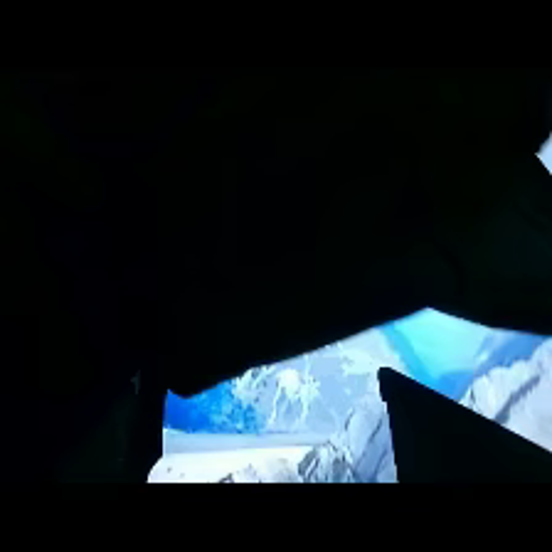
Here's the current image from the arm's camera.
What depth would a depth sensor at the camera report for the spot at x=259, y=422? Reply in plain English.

The spot at x=259, y=422 lies at roughly 330 mm from the camera.

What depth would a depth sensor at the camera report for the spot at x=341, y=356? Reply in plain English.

The spot at x=341, y=356 lies at roughly 329 mm from the camera.

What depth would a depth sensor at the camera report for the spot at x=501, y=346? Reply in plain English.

The spot at x=501, y=346 lies at roughly 326 mm from the camera.

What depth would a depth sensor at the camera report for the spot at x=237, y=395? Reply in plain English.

The spot at x=237, y=395 lies at roughly 331 mm from the camera.

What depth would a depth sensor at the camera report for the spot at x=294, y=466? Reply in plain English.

The spot at x=294, y=466 lies at roughly 329 mm from the camera.

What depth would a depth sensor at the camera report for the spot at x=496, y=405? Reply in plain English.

The spot at x=496, y=405 lies at roughly 329 mm from the camera.

